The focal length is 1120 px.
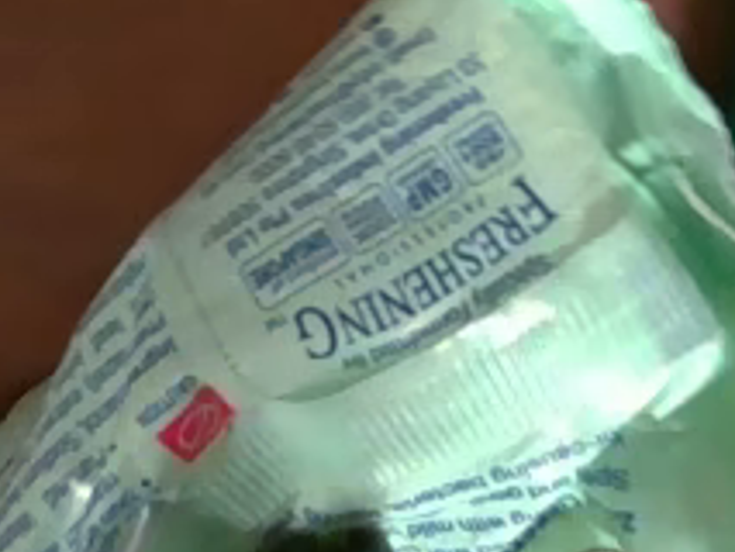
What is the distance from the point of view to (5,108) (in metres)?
0.110

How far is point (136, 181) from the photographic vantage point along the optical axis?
0.113 m

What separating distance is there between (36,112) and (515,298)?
55 millimetres

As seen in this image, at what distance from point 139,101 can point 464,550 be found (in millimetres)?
54

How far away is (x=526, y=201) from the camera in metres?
0.082

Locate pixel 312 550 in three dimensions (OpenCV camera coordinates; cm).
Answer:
(-0.5, 2.2, 9.2)

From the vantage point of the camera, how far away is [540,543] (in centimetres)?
9.0

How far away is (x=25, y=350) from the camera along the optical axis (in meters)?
0.115

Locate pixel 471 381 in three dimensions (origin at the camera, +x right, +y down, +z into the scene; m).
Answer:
(0.007, 0.008, 0.083)

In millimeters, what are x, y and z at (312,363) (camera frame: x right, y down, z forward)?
(-4, 6, 82)

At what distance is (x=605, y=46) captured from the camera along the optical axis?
0.279ft

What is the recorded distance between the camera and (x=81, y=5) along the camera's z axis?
10.9 cm

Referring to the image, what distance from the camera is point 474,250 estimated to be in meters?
0.082

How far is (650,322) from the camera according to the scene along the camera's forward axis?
3.33 inches

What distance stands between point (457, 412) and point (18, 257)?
5.3 centimetres
